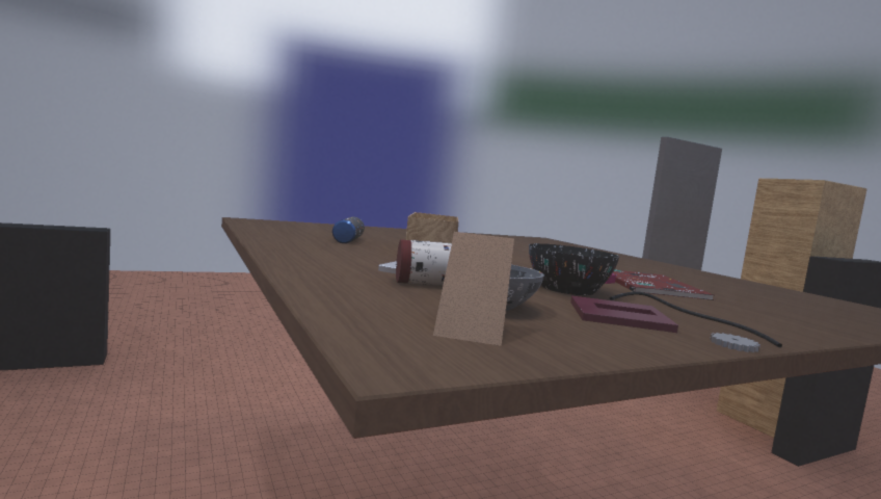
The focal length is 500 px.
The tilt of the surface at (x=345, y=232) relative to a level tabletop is 90 degrees.
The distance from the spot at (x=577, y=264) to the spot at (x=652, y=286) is 24 cm.
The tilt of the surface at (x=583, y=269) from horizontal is 71 degrees.
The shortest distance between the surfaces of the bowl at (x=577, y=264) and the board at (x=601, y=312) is 5 cm.
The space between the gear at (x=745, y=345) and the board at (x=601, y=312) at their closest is 4 cm.
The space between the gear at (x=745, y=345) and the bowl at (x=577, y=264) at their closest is 20 cm.
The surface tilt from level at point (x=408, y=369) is 0 degrees.
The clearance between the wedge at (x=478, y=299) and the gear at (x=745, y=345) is 25 cm.
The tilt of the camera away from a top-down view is 83 degrees.
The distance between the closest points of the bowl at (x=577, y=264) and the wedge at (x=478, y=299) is 24 cm.
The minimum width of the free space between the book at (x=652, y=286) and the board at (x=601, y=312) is 17 cm.
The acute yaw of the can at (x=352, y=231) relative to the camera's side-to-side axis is 90 degrees.
